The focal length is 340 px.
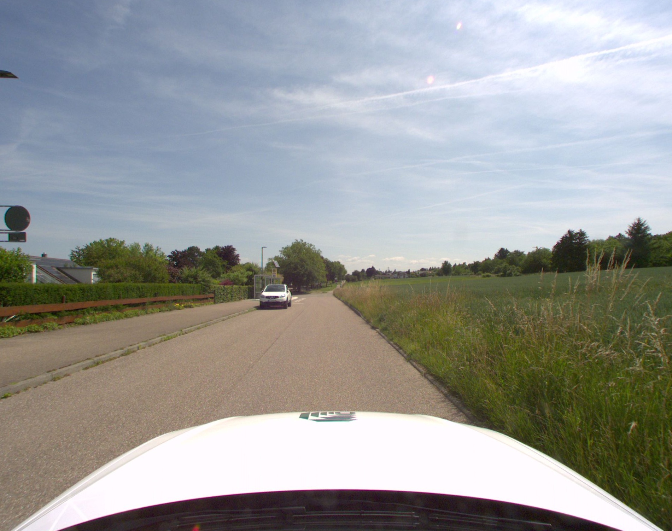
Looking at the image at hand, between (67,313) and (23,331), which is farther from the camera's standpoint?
(67,313)

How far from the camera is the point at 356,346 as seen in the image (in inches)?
320

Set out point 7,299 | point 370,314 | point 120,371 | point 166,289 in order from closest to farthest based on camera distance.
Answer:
point 120,371, point 7,299, point 370,314, point 166,289

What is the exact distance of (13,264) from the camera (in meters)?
10.2

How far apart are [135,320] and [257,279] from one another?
94.8ft

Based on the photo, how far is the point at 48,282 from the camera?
32.9 ft

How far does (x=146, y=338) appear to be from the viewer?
8.74 meters

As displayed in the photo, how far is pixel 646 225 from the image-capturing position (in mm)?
76488

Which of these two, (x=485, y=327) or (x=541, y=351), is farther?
(x=485, y=327)

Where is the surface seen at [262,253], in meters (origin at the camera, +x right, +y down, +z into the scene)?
(-9.05, -1.42, 41.36)

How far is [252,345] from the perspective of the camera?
27.5 feet

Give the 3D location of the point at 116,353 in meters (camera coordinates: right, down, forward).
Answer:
(-4.65, 1.85, 6.99)

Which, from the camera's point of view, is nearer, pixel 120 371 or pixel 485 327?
pixel 485 327

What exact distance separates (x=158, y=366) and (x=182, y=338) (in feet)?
11.5

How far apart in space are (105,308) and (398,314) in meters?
10.6

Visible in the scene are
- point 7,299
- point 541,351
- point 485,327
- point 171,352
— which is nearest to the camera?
point 541,351

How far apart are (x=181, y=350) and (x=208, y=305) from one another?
1523 cm

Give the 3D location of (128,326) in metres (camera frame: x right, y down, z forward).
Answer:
(-6.78, 1.97, 10.78)

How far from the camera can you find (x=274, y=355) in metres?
7.27

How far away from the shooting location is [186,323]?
39.7 ft

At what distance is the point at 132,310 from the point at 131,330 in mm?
4246

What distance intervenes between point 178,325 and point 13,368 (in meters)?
6.08

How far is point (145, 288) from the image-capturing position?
15.1 meters
